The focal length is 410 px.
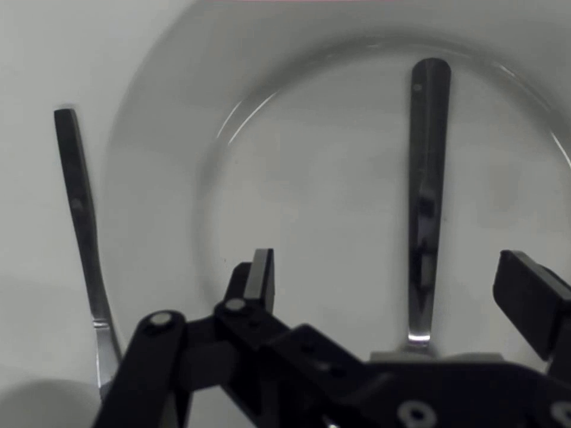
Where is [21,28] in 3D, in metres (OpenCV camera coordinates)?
(-0.134, -0.094, 0.213)

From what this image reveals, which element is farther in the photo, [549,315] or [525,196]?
[525,196]

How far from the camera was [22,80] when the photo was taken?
21.6 centimetres

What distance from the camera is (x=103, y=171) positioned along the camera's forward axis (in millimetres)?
215

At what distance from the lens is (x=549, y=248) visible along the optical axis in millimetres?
174

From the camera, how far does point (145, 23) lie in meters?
0.202

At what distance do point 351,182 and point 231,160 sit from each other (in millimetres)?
58

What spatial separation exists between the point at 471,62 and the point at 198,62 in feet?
0.388

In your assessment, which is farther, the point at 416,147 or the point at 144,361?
the point at 416,147

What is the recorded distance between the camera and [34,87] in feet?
0.707

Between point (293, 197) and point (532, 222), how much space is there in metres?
0.107

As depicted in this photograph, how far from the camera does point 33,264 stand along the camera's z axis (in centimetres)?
22.9

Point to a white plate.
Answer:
(309, 149)

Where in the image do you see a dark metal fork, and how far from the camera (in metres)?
[429, 166], 0.180 metres

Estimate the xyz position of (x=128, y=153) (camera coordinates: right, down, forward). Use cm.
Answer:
(-7.3, -2.9, 19.5)

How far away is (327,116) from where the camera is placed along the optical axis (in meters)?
0.186

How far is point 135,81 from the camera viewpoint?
0.611ft

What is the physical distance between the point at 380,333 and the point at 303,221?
0.215ft

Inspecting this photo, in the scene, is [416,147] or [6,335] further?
[6,335]
